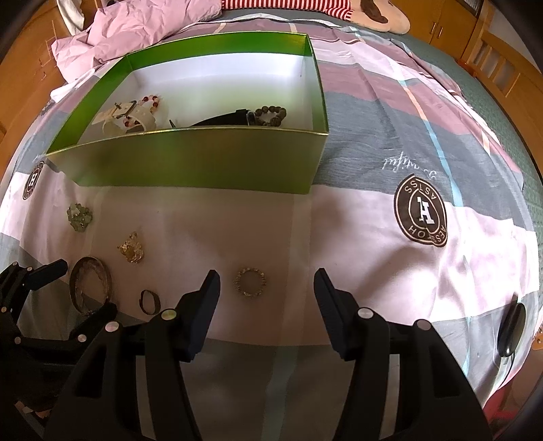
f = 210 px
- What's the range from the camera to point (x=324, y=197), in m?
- 0.173 m.
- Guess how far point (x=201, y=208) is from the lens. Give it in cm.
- Somewhere near 16.7 cm.
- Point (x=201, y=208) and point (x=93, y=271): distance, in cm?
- Around 12.8 cm.
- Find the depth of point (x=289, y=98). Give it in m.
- It's about 0.223 m away.
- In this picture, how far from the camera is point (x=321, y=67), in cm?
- Depth: 26.6 cm.
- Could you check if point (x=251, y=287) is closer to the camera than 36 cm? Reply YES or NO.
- YES
